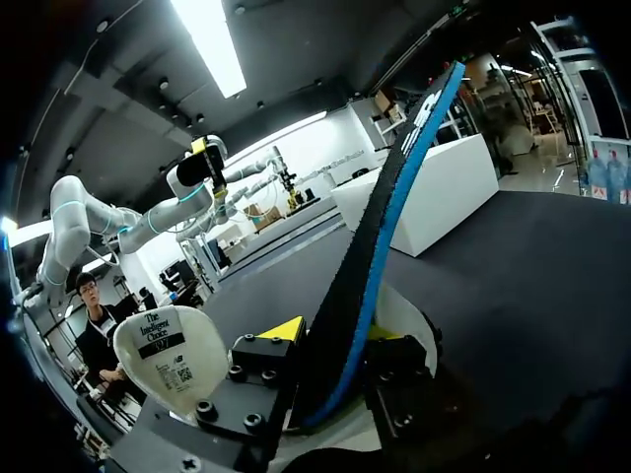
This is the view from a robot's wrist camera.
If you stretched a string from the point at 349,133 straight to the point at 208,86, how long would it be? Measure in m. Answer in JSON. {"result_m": 3.36}
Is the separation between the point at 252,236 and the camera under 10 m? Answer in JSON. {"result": true}
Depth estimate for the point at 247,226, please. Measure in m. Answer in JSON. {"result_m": 4.35}
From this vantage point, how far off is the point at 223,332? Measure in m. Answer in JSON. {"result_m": 0.42}
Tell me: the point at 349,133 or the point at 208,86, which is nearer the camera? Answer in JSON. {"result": "point at 208,86"}
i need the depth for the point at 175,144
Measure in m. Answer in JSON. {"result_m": 3.14}
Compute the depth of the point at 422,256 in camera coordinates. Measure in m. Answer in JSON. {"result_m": 0.32}
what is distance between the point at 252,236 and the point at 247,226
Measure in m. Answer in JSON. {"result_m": 0.27}
